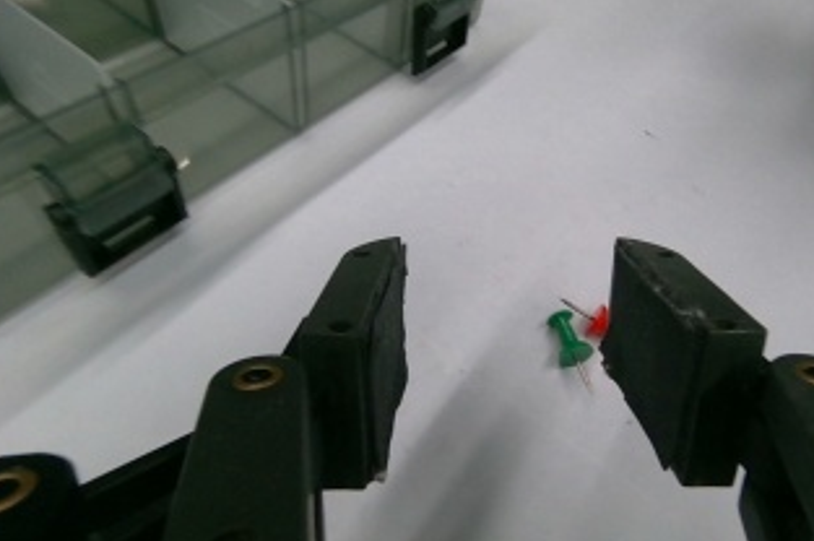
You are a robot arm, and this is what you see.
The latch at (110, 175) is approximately 0.026 m in width.
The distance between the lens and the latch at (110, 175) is 0.117 m.
